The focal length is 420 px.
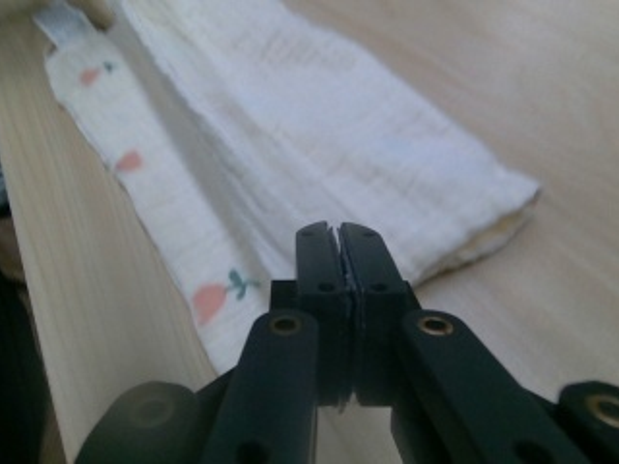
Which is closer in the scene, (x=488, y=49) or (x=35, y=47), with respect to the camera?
(x=488, y=49)

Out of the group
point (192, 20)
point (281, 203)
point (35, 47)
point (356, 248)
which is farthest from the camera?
point (35, 47)

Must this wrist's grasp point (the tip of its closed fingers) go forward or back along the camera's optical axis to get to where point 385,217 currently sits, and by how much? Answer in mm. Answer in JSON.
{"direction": "forward", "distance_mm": 48}

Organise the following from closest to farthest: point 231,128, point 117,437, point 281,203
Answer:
point 117,437 → point 281,203 → point 231,128

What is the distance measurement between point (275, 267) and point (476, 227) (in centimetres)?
7.4

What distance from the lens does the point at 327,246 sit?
9.5 centimetres

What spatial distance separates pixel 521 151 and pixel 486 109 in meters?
0.029

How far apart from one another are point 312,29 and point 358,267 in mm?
189

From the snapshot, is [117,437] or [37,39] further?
[37,39]

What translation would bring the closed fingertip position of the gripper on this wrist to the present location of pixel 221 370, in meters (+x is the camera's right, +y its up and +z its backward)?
(-0.037, -0.043, -0.035)

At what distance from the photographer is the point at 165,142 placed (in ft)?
0.717

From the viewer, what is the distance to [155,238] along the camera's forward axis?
0.185 meters

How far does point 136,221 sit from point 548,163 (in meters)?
0.181

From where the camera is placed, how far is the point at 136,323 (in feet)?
0.541

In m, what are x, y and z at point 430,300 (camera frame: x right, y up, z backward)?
(0.042, -0.024, -0.147)

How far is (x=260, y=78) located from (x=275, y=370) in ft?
0.632

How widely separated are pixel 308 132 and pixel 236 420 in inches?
6.31

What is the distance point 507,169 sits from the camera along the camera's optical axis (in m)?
0.175

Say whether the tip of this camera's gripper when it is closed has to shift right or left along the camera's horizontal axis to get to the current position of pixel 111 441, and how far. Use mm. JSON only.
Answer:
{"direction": "left", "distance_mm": 29}

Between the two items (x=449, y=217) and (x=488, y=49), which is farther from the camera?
(x=488, y=49)

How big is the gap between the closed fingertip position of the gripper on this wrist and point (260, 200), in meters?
0.072

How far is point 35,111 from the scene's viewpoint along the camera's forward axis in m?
0.260

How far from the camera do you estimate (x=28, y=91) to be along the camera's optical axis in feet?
0.900

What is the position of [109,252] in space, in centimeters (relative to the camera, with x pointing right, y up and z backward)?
(-9.0, -0.9, -18.7)

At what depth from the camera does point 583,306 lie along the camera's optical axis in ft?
0.465

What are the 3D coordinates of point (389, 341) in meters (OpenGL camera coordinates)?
(0.014, -0.020, -0.077)

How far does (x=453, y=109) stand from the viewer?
19.8 cm
